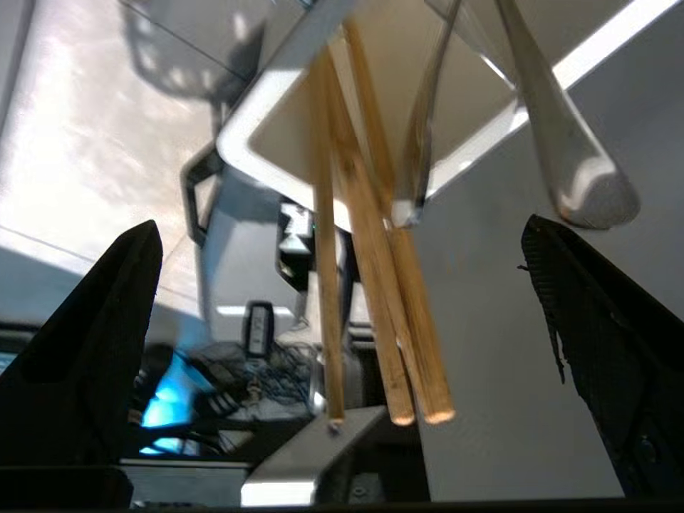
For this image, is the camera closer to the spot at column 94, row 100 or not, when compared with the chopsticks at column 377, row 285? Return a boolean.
false
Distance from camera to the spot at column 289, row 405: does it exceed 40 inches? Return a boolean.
true
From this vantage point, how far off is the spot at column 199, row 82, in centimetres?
Somewhere near 75.4 centimetres.
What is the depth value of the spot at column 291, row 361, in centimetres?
141.9 centimetres, roughly.
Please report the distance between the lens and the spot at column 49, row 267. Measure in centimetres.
That's 107.7 centimetres.
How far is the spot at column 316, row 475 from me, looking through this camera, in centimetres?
The depth is 33.7 centimetres.
